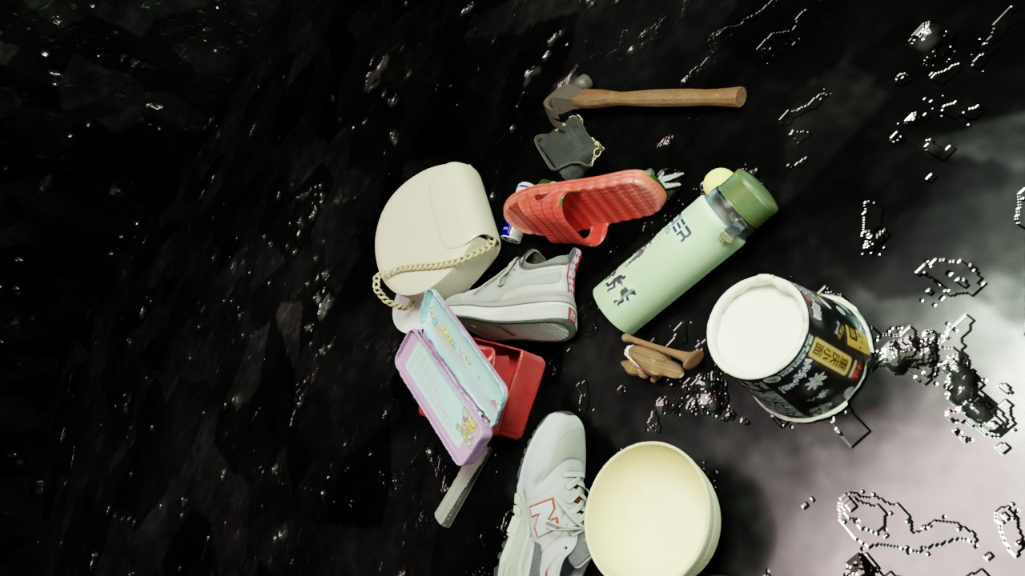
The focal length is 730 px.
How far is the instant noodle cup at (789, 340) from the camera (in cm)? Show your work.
Edges: (708, 348), (874, 348)
True size parallel to the image plane ≈ 16.4 cm
Size in pixels = 874 − 708 = 166 px
Distance = focal length × true size / size in pixels = 730 × 16.4 / 166 = 72.1 cm
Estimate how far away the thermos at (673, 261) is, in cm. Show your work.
Edges: (607, 319), (762, 183)
True size parallel to the image plane ≈ 24.4 cm
Size in pixels = √((762 − 607)² + (319 − 183)²) = 206 px
Distance = focal length × true size / size in pixels = 730 × 24.4 / 206 = 86.5 cm
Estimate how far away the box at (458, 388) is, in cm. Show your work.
Edges: (430, 289), (462, 465)
True size parallel to the image plane ≈ 24.2 cm
Size in pixels = √((462 − 430)² + (465 − 289)²) = 179 px
Distance = focal length × true size / size in pixels = 730 × 24.2 / 179 = 98.7 cm
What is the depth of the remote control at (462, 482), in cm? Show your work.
Edges: (487, 446), (442, 526)
True size parallel to the image plane ≈ 13.2 cm
Size in pixels = √((487 − 442)² + (526 − 446)²) = 92 px
Distance = focal length × true size / size in pixels = 730 × 13.2 / 92 = 104.7 cm
